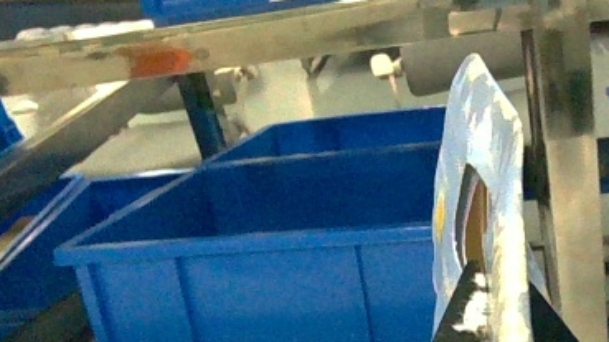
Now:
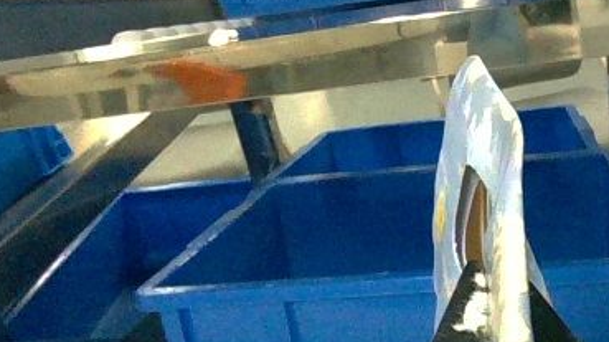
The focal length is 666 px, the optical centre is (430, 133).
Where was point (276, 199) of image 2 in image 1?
[206, 180]
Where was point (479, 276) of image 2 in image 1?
on the gripper
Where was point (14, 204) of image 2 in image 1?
out of view
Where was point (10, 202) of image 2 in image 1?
out of view
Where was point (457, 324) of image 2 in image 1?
on the gripper
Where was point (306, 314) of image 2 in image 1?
[193, 268]
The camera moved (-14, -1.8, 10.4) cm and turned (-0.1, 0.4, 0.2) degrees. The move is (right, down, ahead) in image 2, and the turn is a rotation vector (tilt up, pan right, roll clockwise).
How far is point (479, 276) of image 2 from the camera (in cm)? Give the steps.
Same point in image 1: it moves with the camera, so can't triangulate
Estimated depth ≈ 8.7 cm
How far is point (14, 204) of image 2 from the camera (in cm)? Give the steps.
Same point in image 1: out of view, so can't triangulate
Estimated depth ≈ 75.9 cm
